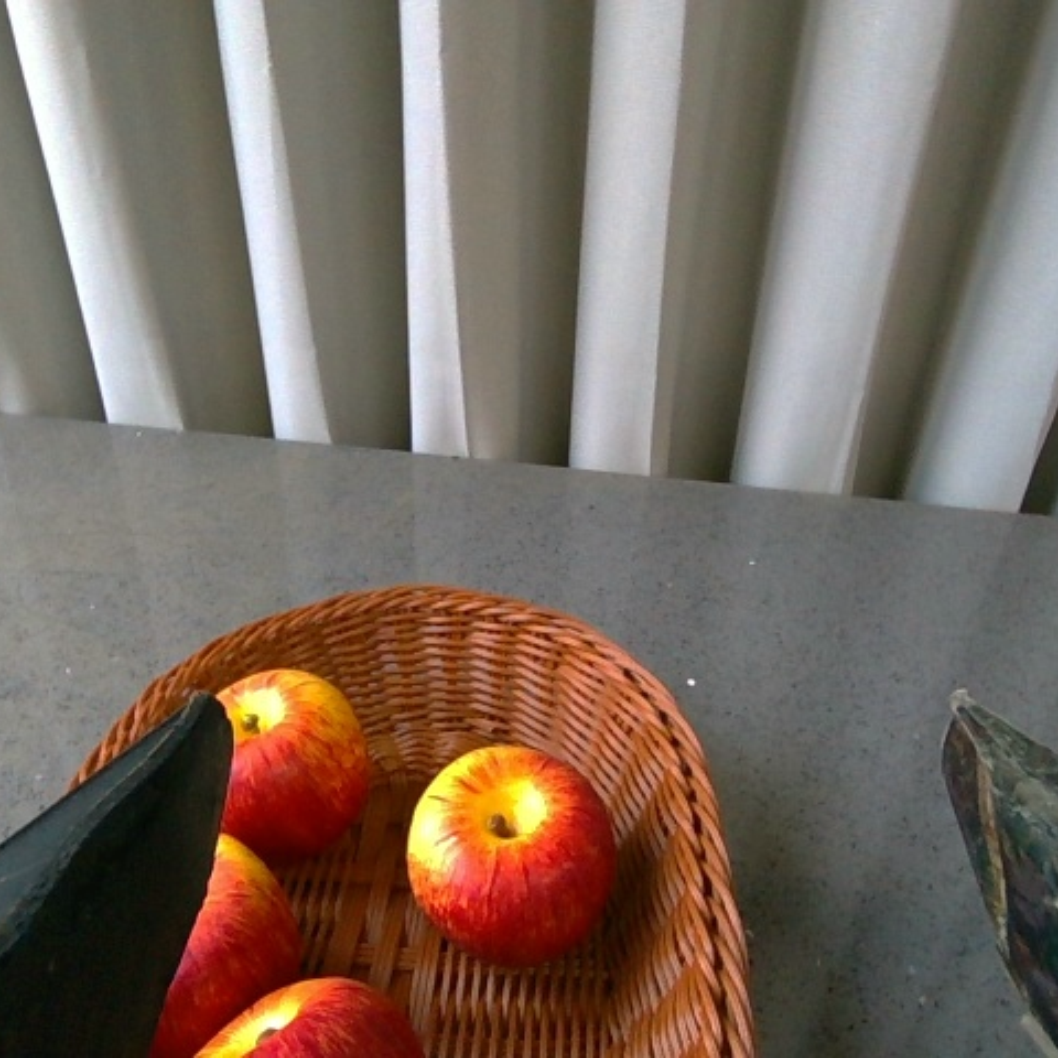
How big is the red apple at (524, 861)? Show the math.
Real size ≈ 7.0 cm
Edges: (416, 807), (605, 902)
Size in pixels = √((605 − 416)² + (902 − 807)²) = 212 px
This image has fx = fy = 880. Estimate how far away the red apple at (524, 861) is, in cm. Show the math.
Depth = focal length × real size / size in pixels = 880 × 7.0 / 212 = 29.1 cm
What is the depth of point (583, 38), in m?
0.56
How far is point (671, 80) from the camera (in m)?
0.52
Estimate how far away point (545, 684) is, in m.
0.40
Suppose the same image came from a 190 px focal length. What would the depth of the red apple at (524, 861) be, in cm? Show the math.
Depth = focal length × real size / size in pixels = 190 × 7.0 / 212 = 6.3 cm
